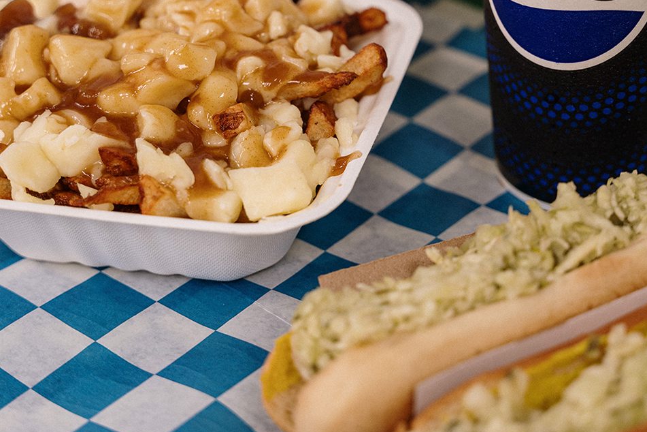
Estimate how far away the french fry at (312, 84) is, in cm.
58.4
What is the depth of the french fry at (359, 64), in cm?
59.2
